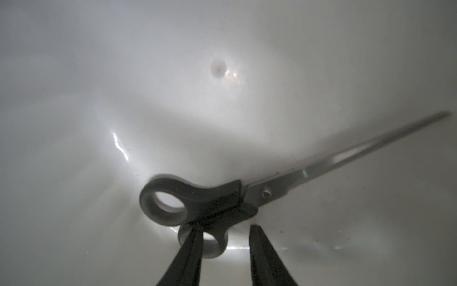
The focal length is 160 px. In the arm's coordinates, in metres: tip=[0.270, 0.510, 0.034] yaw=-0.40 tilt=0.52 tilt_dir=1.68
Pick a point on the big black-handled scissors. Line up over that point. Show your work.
Big black-handled scissors: pixel (216, 207)
Where the gripper would land: (230, 228)
Offset right in the picture ≈ -0.007 m
Offset up in the picture ≈ 0.013 m
Picture right, in the arm's axes = (cos(yaw), sin(yaw)) = (cos(-0.40), sin(-0.40)) = (0.921, -0.389)
Picture up, in the arm's axes = (-sin(yaw), cos(yaw)) = (0.389, 0.921)
Move = offset right × picture right + offset up × picture up = -0.007 × (0.921, -0.389) + 0.013 × (0.389, 0.921) = (-0.001, 0.015) m
Goal = tip + move = (0.270, 0.510) + (-0.001, 0.015) = (0.269, 0.525) m
Distance to move = √((-0.001)² + 0.015²) = 0.015 m
Lined up before the move (within 0.02 m)? 0.015 < 0.02, so yes
